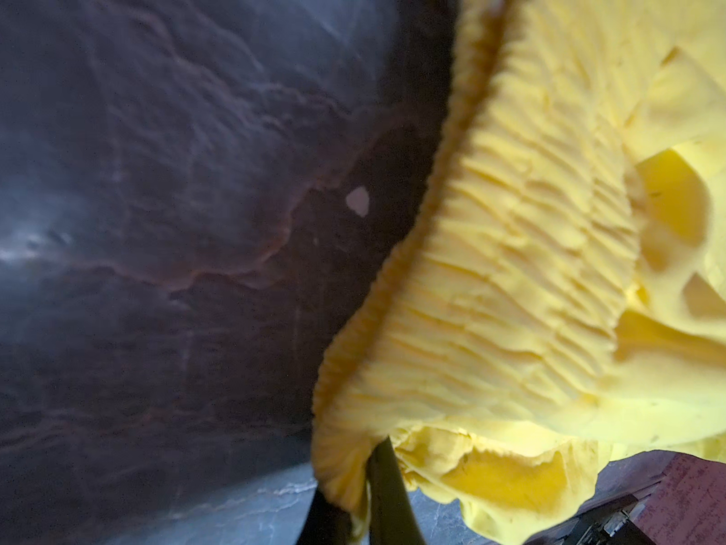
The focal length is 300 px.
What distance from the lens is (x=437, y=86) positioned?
0.211 feet

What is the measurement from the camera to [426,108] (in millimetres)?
65

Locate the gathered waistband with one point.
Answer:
(514, 284)

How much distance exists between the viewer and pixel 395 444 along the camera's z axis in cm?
9.5

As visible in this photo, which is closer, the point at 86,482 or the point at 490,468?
the point at 86,482

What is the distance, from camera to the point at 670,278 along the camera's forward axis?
0.07 metres

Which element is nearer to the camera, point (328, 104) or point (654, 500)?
point (328, 104)

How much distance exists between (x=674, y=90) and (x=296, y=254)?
8.5cm

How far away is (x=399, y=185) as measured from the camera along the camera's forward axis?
70 mm

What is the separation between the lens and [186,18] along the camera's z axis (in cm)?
4.3

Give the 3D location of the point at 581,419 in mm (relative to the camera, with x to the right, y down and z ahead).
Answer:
(52, 33, 74)

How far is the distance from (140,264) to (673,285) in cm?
11.1

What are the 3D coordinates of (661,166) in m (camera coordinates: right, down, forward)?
(0.071, -0.023, 0.074)

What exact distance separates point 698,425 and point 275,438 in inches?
4.94

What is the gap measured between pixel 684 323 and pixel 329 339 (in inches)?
3.38

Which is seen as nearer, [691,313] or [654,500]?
[691,313]

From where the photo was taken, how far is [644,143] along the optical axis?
0.07 metres

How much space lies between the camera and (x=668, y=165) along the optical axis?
7.4 centimetres
